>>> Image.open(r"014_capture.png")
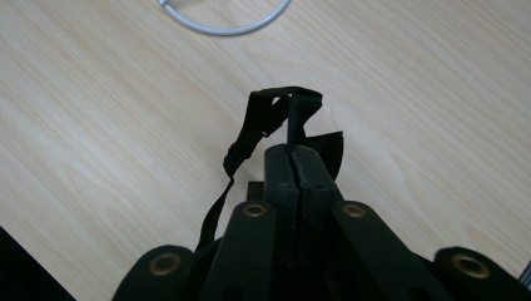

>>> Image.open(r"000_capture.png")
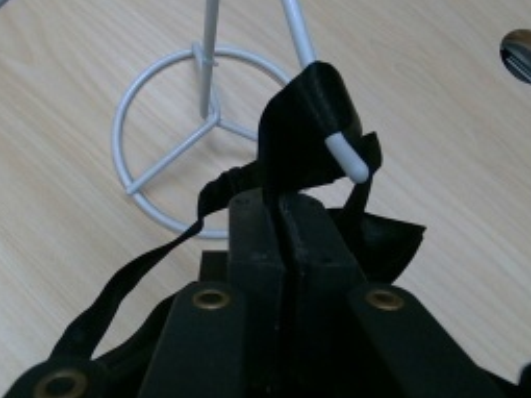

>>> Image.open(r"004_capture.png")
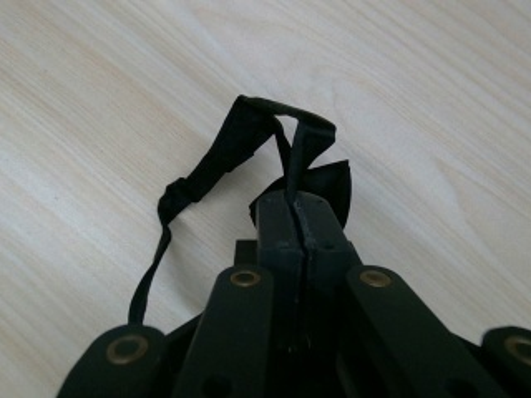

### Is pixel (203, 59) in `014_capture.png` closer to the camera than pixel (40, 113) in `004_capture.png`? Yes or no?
No

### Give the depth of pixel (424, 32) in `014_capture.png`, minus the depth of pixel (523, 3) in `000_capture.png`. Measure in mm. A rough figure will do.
-126 mm

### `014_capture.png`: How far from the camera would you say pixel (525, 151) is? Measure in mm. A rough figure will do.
243 mm

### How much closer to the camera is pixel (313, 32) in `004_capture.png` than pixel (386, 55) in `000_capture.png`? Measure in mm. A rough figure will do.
145 mm

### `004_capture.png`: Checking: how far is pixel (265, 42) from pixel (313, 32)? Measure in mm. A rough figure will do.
27 mm

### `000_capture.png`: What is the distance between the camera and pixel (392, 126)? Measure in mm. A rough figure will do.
330 mm

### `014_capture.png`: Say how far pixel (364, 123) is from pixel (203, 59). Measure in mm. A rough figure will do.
152 mm

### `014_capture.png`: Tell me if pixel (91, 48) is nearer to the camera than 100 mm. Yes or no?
No

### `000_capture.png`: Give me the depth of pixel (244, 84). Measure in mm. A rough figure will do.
320 mm

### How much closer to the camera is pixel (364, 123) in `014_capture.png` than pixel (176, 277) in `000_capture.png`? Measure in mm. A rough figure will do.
37 mm

